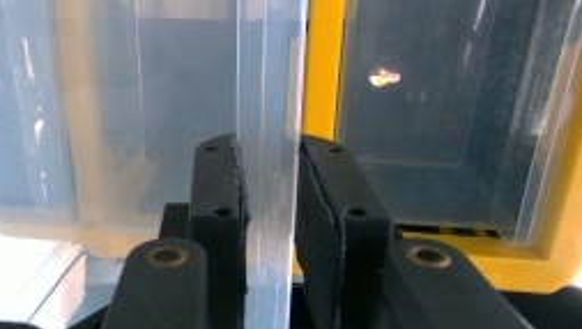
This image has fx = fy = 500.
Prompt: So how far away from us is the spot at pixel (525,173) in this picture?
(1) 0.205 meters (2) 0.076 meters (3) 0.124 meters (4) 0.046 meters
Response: 1

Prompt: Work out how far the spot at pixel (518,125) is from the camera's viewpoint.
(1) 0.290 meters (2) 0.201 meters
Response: 2

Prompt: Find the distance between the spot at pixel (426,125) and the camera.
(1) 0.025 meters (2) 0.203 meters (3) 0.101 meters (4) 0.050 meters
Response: 2

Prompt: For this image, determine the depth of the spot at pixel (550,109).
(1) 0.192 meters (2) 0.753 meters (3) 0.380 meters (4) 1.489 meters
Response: 1

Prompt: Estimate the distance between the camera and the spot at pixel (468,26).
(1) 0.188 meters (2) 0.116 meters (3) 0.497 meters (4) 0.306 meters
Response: 1

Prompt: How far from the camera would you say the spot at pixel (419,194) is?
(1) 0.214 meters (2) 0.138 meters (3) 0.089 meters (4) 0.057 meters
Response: 1

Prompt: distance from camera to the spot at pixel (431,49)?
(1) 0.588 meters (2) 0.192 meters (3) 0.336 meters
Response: 2

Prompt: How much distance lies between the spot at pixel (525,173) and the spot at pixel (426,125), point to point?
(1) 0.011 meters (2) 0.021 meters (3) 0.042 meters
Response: 3

